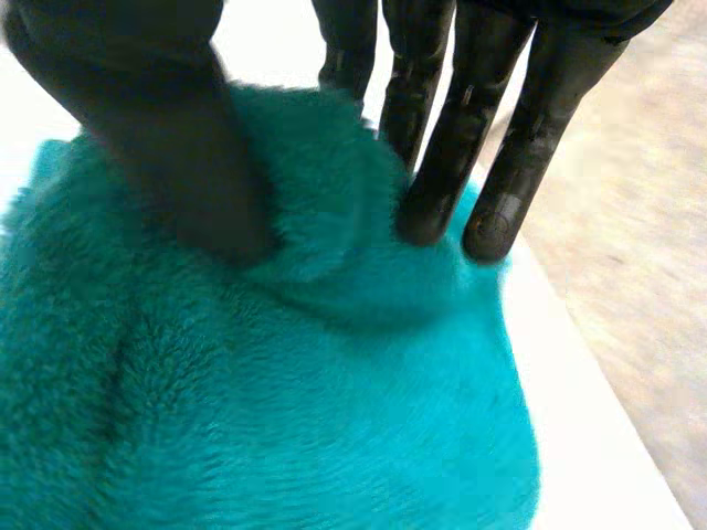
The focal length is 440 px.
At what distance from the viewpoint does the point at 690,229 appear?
656mm

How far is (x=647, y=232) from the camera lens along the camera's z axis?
2.263 feet

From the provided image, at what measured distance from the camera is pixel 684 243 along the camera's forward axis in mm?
658

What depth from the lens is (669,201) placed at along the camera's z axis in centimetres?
67.8

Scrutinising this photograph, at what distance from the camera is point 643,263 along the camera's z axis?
2.250 ft

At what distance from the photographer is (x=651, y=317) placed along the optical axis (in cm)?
66.8

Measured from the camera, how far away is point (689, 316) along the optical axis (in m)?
0.639

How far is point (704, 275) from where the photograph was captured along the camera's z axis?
0.637 meters
